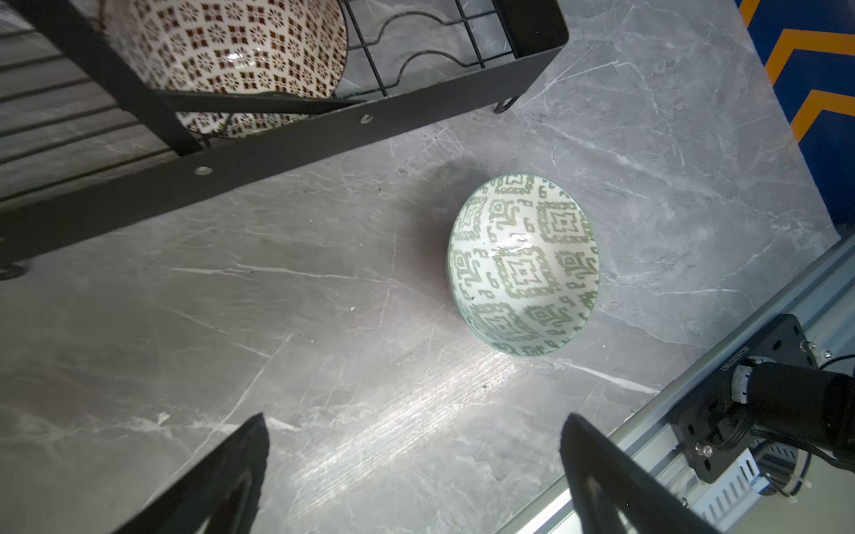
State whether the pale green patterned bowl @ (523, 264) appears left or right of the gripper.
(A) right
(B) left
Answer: A
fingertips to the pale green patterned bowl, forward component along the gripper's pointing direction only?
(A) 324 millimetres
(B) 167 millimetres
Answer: B
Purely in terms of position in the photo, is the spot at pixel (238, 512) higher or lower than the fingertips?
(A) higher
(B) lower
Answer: B
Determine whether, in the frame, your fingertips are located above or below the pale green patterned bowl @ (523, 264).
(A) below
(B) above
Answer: A
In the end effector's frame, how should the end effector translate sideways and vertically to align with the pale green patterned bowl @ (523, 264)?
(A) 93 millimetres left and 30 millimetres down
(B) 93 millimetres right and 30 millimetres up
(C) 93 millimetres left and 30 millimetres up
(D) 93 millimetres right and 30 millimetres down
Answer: D
